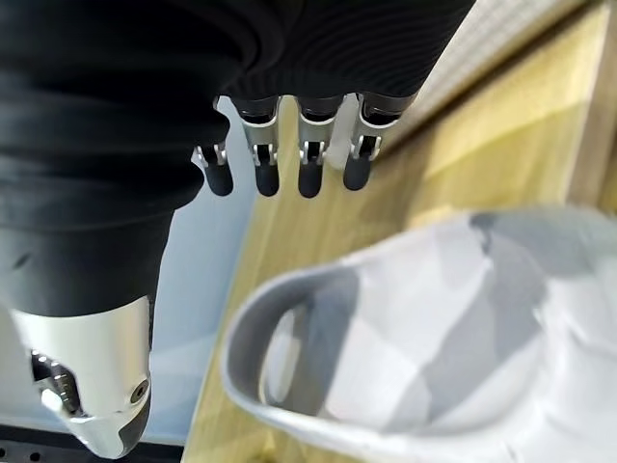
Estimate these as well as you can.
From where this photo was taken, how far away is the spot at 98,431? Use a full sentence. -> From the viewpoint of this photo, the spot at 98,431 is 7.8 centimetres away.
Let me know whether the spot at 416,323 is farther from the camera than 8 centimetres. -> yep
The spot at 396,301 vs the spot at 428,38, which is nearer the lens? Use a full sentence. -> Comparing how far the spot at 396,301 and the spot at 428,38 are from the camera, the nearer is the spot at 428,38.
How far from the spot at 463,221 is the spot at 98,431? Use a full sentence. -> Going straight from the spot at 98,431 to the spot at 463,221 covers 16.2 centimetres.
